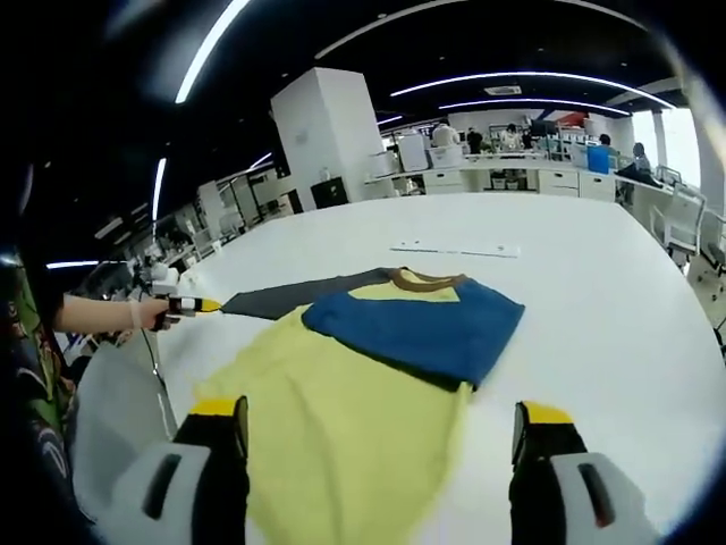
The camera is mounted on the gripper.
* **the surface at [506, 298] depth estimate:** 300 mm
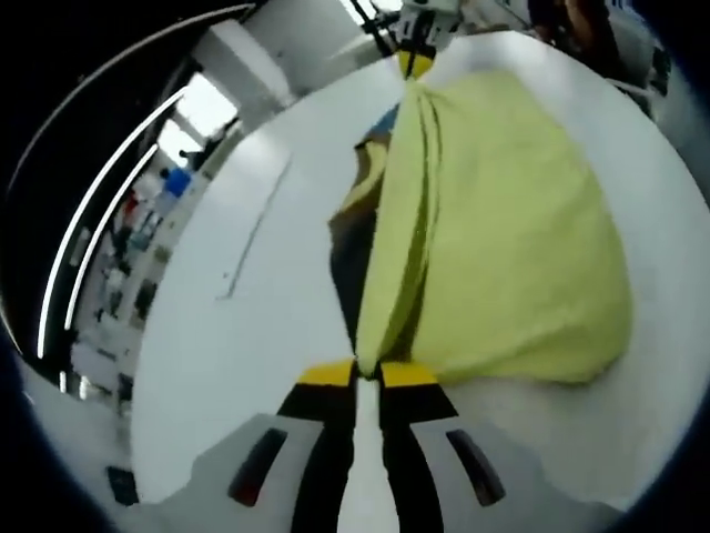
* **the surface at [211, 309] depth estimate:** 272 mm
